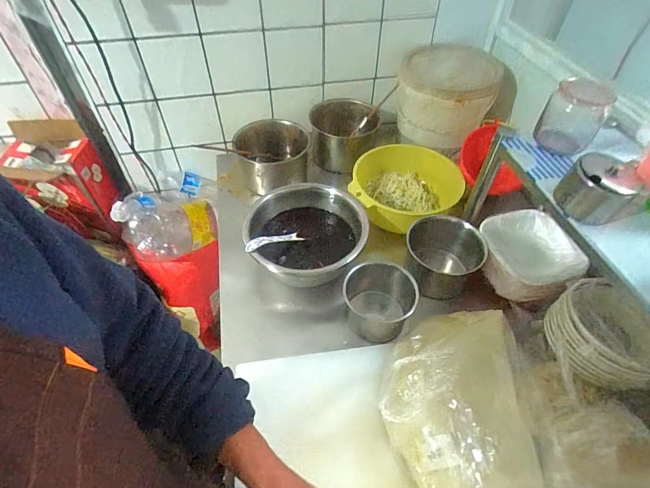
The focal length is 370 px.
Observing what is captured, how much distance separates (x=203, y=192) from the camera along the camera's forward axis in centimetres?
126.6

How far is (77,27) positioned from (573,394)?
120.9 cm

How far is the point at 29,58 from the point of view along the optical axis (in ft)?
3.188

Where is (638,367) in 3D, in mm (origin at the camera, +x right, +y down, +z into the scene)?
(465, 183, 553)

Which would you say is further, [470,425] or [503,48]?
[503,48]

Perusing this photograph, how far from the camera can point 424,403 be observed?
564mm

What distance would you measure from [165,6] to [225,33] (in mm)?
141

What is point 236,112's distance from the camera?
1140 millimetres

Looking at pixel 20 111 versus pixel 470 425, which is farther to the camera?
pixel 20 111

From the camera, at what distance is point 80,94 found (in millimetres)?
1001

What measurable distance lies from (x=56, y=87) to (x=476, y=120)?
1141mm

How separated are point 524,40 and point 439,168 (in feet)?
1.629

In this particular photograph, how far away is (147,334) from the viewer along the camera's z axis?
38.4cm

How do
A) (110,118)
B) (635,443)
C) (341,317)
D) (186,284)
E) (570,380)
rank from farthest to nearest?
(186,284)
(110,118)
(341,317)
(570,380)
(635,443)

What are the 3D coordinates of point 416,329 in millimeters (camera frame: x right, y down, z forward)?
(171, 160, 700)

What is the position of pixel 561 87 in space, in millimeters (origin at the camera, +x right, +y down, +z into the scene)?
(392, -258, 616)

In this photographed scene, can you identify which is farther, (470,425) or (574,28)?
(574,28)

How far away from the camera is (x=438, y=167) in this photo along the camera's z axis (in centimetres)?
98.2

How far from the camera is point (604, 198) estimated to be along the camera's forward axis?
1.646 feet

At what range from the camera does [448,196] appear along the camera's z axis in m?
1.009

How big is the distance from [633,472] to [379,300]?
45.7 centimetres

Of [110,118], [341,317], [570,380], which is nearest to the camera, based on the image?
[570,380]

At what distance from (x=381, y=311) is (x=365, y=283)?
6.7 centimetres
